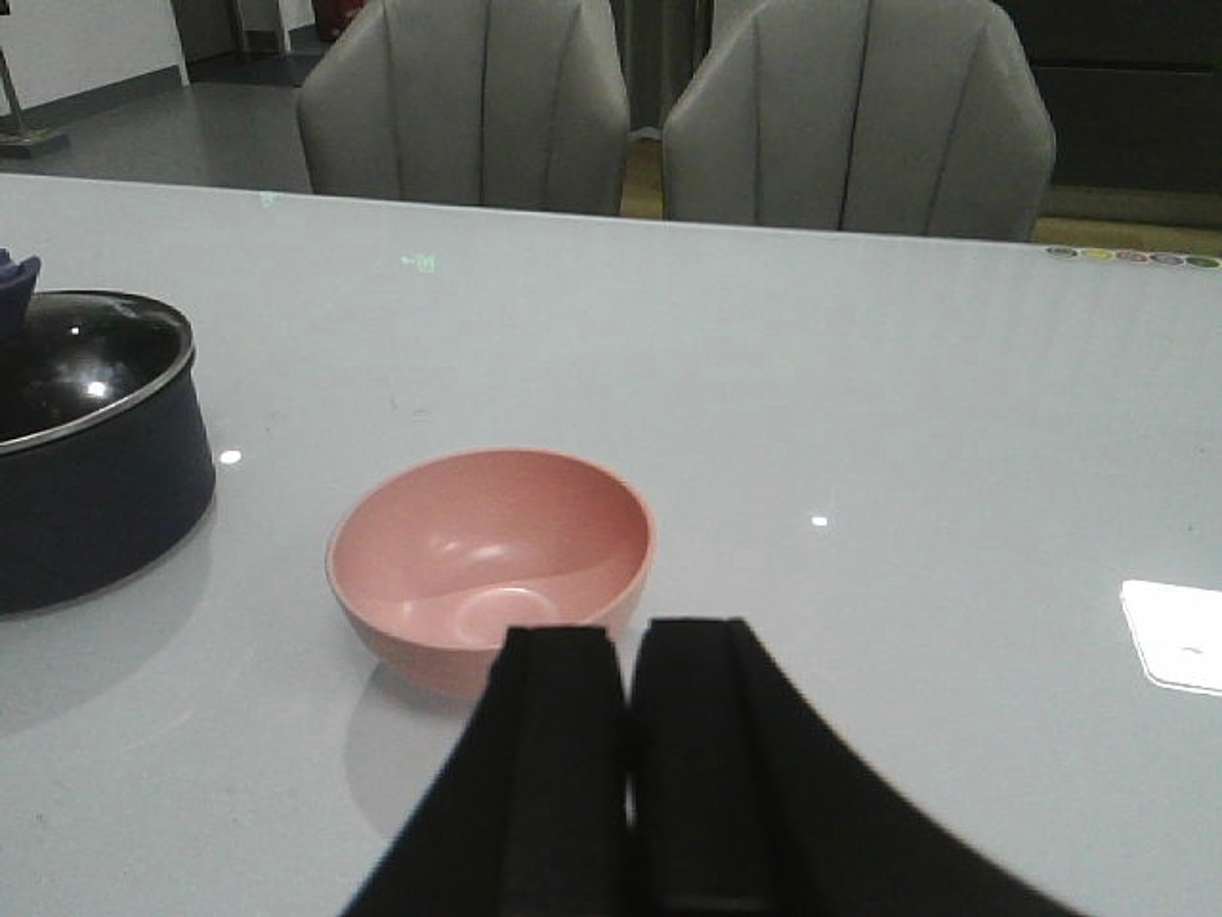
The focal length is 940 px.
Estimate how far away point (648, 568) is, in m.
0.36
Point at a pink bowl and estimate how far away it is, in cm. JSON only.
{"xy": [489, 554], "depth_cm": 44.3}
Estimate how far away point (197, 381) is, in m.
0.63
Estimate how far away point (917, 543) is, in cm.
47.6
